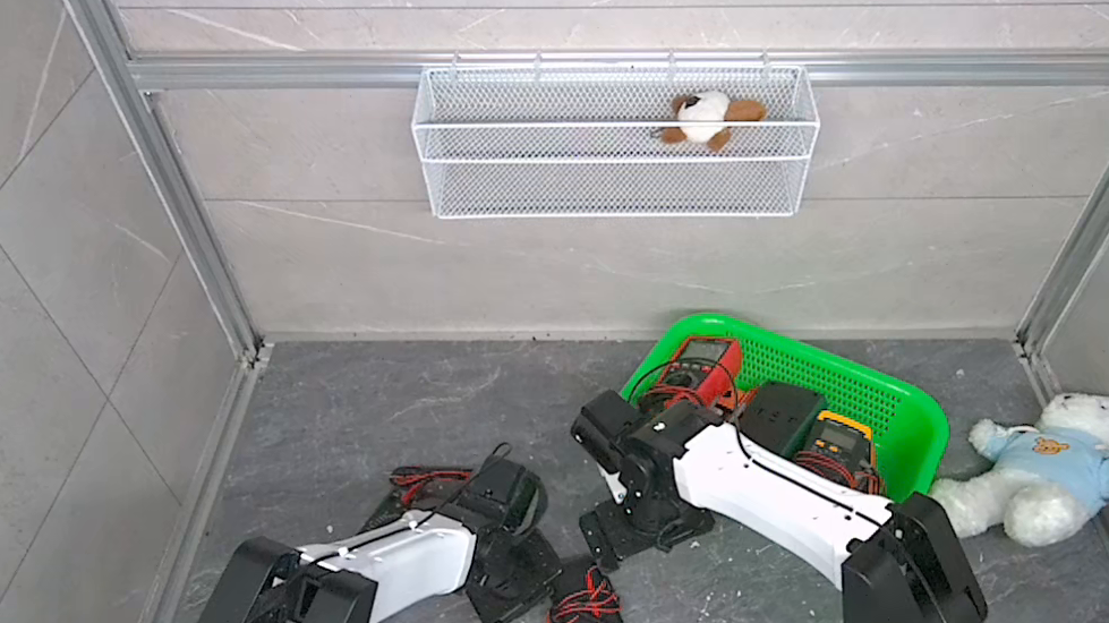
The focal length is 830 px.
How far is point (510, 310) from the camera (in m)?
1.231
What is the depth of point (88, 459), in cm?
89.3
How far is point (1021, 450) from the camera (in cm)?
102.6
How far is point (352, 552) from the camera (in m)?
0.564
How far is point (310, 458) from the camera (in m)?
1.097
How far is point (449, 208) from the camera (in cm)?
96.8
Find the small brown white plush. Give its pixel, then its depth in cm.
(699, 117), 89.0 cm
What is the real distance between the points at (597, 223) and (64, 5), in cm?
63.5
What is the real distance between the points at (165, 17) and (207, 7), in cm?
4.8
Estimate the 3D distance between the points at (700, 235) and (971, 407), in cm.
44.5
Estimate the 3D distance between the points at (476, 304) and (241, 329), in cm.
34.9
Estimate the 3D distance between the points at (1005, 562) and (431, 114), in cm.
85.6
